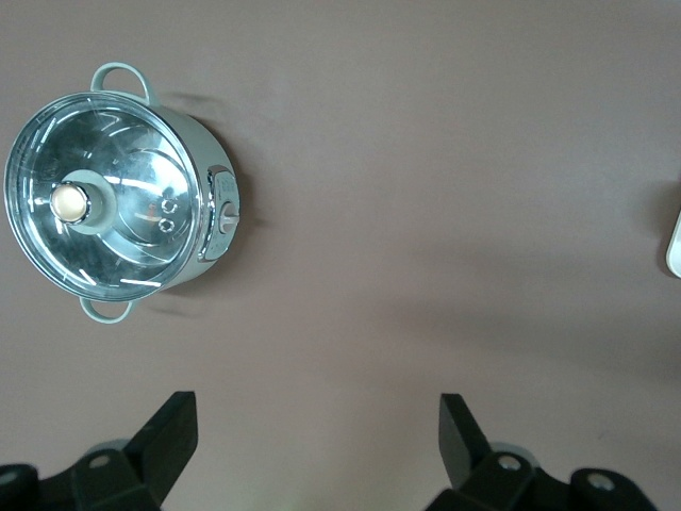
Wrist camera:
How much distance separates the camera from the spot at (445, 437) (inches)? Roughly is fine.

6 inches

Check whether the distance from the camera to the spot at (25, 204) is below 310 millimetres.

nope

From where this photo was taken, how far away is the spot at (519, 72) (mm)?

534 millimetres

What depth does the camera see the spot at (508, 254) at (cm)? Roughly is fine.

58 centimetres

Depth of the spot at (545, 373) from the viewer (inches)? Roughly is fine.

24 inches

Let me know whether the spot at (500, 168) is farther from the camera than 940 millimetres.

nope

